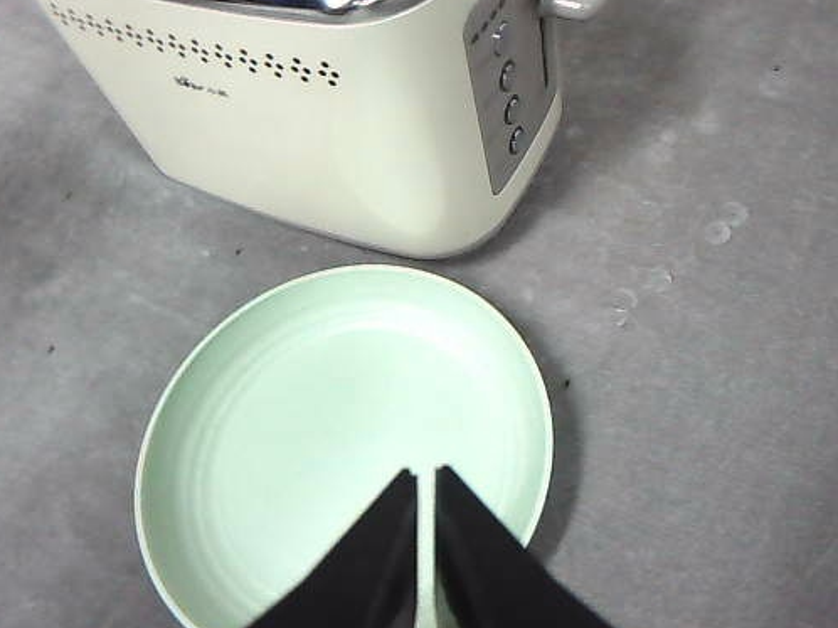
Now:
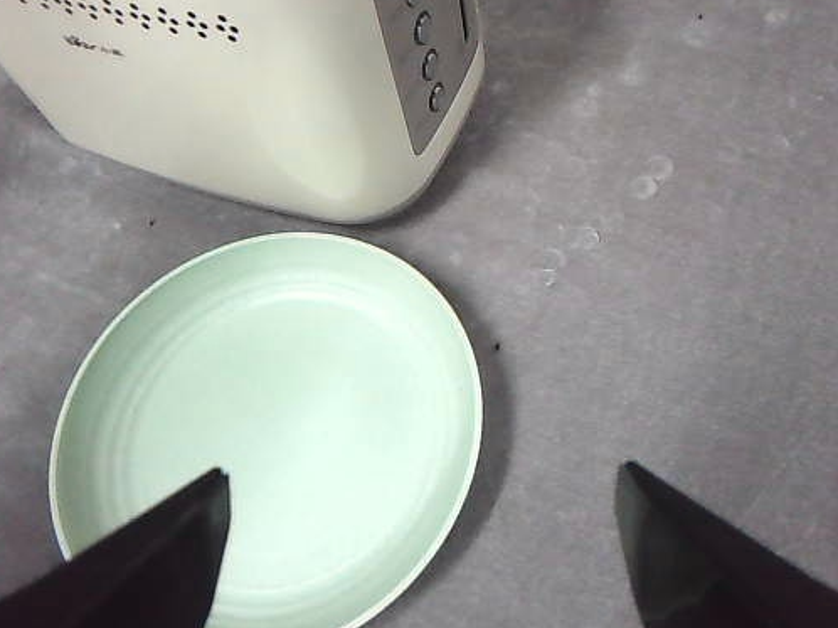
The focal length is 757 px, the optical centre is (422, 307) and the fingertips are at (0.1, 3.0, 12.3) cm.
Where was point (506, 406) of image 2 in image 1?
[575, 442]
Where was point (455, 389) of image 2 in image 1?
[524, 423]
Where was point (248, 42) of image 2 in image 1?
[346, 87]
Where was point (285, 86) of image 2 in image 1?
[376, 128]
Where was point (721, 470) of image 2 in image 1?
[793, 517]
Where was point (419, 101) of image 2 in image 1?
[500, 144]
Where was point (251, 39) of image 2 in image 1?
[349, 84]
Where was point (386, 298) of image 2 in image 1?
[459, 331]
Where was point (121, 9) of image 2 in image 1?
[231, 54]
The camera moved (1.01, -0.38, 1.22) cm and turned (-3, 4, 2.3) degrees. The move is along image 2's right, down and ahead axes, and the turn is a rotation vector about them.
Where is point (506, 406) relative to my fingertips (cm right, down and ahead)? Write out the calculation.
In image 1: (575, 442)
Lens distortion: small
With the camera's turn undone = (575, 442) rotated by (3, -4, -2.3) degrees = (524, 395)
Parallax in x = 524 - 506 = 18 px
Pixels from centre = 524 - 422 = 102 px
Depth = (focal length * move right - pixels from centre * move ahead) / parallax = (757 * 1.01 - 102 * 1.22) / 18 = (764.57 - 124.44) / 18 = 640.13 / 18 = 35.6 cm
Right of the camera = (x - centre x) * depth / focal length = (506 - 422) * 35.6 / 757 = 4.0 cm
Down from the camera = (y - centre y) * depth / focal length = (406 - 307) * 35.6 / 757 = 4.7 cm
From the fingertips = (right, down, depth) - fingertips = (4.0, 4.7, 35.6) - (0.1, 3.0, 12.3) = (3.9, 1.7, 23.3) cm
If I closed now, would that point be between the fingertips? no
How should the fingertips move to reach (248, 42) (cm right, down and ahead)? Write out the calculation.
In image 1: (346, 87)
Lens distortion: small
With the camera's turn undone = (346, 87) rotated by (3, -4, -2.3) degrees = (281, 45)
Parallax in x = 281 - 248 = 33 px
Pixels from centre = 281 - 422 = -141 px
Depth = (focal length * move right - pixels from centre * move ahead) / parallax = (757 * 1.01 - (-141) * 1.22) / 33 = (764.57 - (-172.02)) / 33 = 936.59 / 33 = 28.4 cm
Right of the camera = (x - centre x) * depth / focal length = (248 - 422) * 28.4 / 757 = -6.5 cm
Down from the camera = (y - centre y) * depth / focal length = (42 - 307) * 28.4 / 757 = -9.9 cm
From the fingertips = (right, down, depth) - fingertips = (-6.5, -9.9, 28.4) - (0.1, 3.0, 12.3) = (-6.6, -12.9, 16.1) cm
If I closed now, would that point be between the fingertips? no
